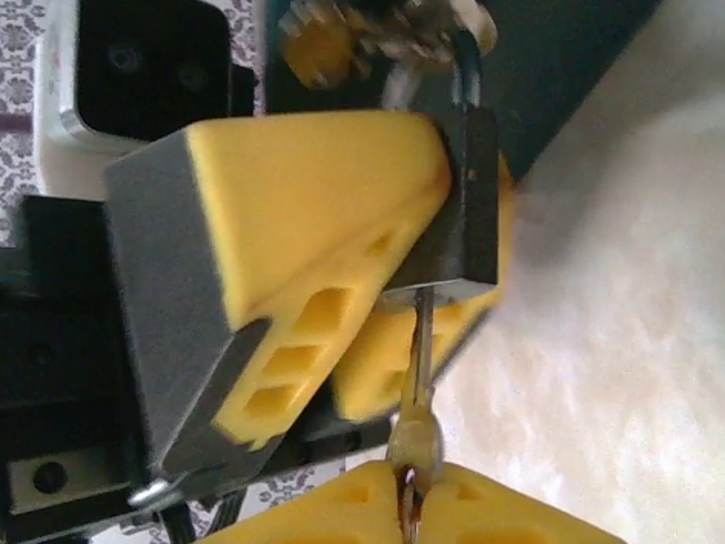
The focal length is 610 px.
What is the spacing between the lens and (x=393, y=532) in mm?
70

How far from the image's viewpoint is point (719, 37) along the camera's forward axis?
0.099m

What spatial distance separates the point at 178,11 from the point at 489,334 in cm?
14.5

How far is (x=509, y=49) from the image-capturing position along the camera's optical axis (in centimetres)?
12.7

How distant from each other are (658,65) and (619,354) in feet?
0.210

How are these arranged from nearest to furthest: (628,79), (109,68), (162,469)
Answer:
(162,469), (628,79), (109,68)

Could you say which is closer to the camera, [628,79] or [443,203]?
[443,203]

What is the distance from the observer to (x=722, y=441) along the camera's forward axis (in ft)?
0.348

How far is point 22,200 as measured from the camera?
0.128m

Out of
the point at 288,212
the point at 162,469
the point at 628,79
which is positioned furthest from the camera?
the point at 628,79

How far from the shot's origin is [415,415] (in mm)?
92

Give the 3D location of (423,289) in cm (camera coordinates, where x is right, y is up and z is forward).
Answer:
(1.0, -0.3, 9.7)

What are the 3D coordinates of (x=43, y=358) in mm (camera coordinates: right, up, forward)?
(-62, -17, 120)

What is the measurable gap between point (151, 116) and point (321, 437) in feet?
0.303

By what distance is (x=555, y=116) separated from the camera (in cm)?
15.0

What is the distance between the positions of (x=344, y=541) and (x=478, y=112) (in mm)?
64

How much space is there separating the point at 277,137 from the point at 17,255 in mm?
69

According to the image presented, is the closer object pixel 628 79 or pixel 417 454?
pixel 417 454

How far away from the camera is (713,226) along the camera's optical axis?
0.105m

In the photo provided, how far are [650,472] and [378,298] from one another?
76 mm

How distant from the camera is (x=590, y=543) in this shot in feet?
0.216

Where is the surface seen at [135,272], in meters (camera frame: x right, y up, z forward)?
(-0.036, 0.000, 0.097)

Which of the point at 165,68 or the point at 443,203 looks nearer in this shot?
the point at 443,203
